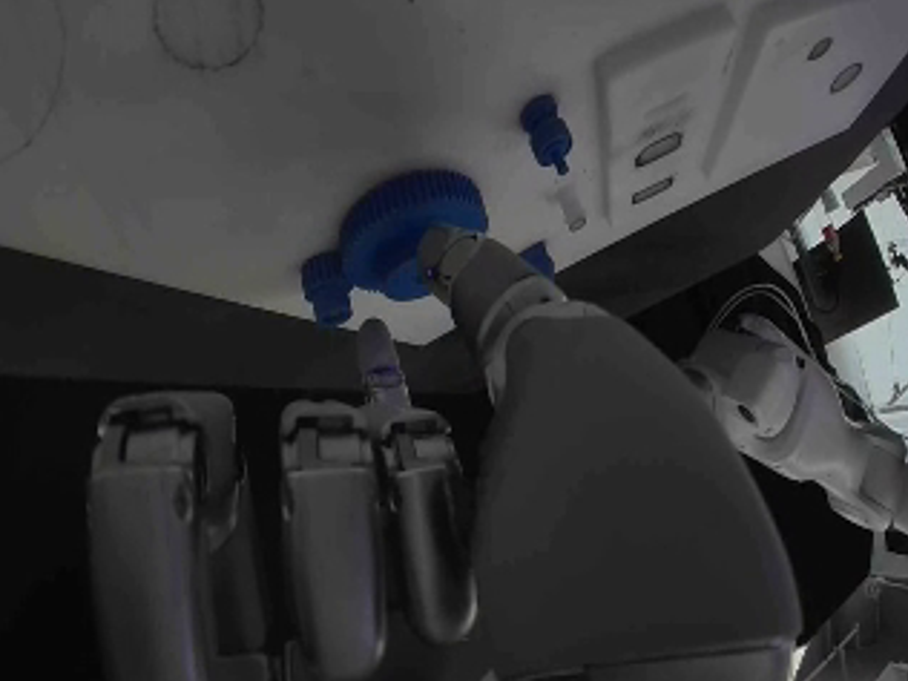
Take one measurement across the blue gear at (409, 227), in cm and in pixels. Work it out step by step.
True size ~ 5.4 cm
Opposite edges: (356, 284), (459, 176)
Apparent size = sqrt((459 - 356)**2 + (284 - 176)**2) = 149 px
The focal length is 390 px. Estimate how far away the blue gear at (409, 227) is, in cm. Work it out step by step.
Distance = focal length * true size / apparent size = 390 * 5.4 / 149 = 14.1 cm
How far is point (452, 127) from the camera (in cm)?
11.7
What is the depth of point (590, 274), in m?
0.326
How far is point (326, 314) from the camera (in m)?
0.151
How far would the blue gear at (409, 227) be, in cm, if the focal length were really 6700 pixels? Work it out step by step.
Distance = focal length * true size / apparent size = 6700 * 5.4 / 149 = 242.8 cm
